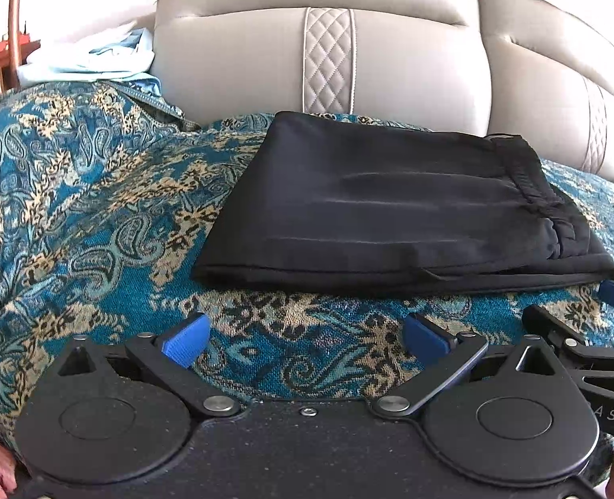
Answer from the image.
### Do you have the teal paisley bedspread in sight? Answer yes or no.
yes

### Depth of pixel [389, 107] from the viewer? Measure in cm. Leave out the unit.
45.1

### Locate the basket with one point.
not in frame

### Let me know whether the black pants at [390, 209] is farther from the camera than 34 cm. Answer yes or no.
no

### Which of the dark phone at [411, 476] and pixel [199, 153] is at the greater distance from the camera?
not in the image

